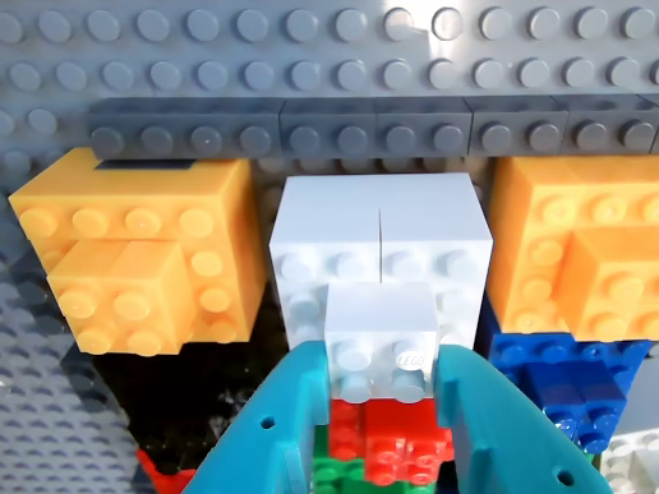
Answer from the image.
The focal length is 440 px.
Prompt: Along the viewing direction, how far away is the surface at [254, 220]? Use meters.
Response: Maybe 0.084 meters.

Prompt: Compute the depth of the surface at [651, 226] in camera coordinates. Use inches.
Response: Estimated at 2.5 inches.

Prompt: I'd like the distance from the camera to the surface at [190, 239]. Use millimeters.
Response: The surface at [190, 239] sits about 68 millimeters away.

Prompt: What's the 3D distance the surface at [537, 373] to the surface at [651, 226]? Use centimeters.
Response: I get 3.3 centimeters.

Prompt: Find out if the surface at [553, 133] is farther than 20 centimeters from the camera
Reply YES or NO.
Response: NO

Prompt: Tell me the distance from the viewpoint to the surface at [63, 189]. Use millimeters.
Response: Somewhere near 68 millimeters.

